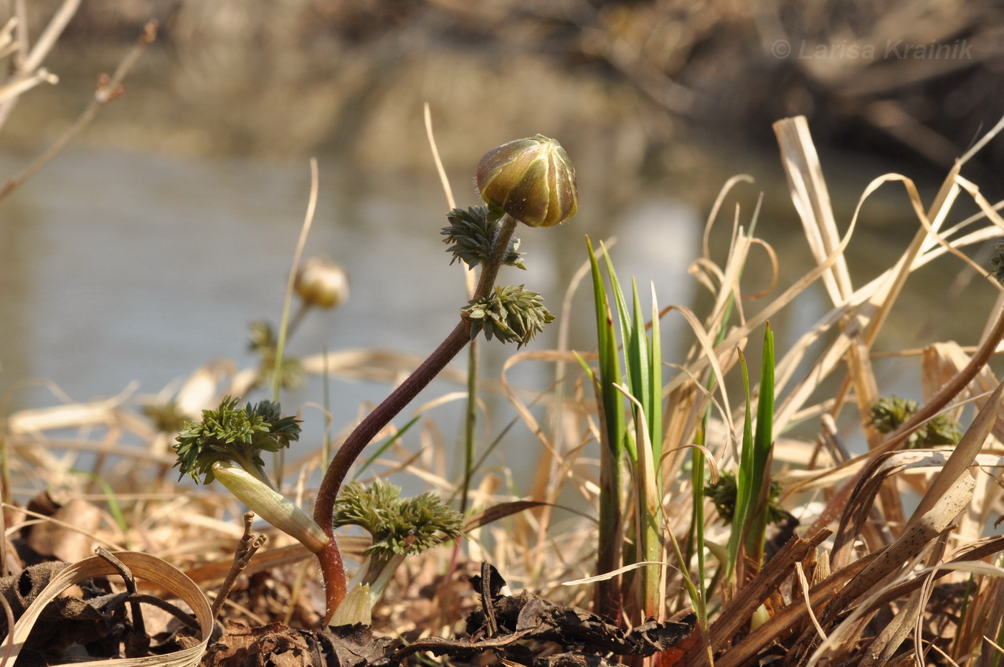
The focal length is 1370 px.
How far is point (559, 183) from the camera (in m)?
0.281
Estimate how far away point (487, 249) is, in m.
0.295
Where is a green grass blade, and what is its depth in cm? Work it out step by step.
Pixel: (607, 448)
Edge pixels: (589, 240), (612, 617)
Size in the image = sqrt((612 - 589)**2 + (617 - 240)**2) = 378 px
Actual size ~ 9.6 cm
Depth = focal length * actual size / size in the image = 1370 * 9.6 / 378 = 34.8 cm
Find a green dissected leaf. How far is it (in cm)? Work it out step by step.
Pixel: (233, 438)
Edge pixels: (178, 454), (297, 419)
Size in the image = sqrt((297 - 178)**2 + (454 - 419)**2) = 124 px
Actual size ~ 2.8 cm
Depth = focal length * actual size / size in the image = 1370 * 2.8 / 124 = 30.9 cm
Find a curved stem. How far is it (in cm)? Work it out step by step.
Pixel: (386, 417)
Edge pixels: (325, 625), (509, 218)
Size in the image = sqrt((509 - 325)**2 + (625 - 218)**2) = 447 px
Actual size ~ 9.9 cm
Depth = focal length * actual size / size in the image = 1370 * 9.9 / 447 = 30.3 cm
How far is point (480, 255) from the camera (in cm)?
29.4
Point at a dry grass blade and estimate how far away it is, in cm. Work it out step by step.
Pixel: (812, 202)
Edge pixels: (788, 120), (843, 303)
Size in the image = sqrt((843 - 788)**2 + (303 - 120)**2) = 191 px
Actual size ~ 5.9 cm
Depth = focal length * actual size / size in the image = 1370 * 5.9 / 191 = 42.3 cm
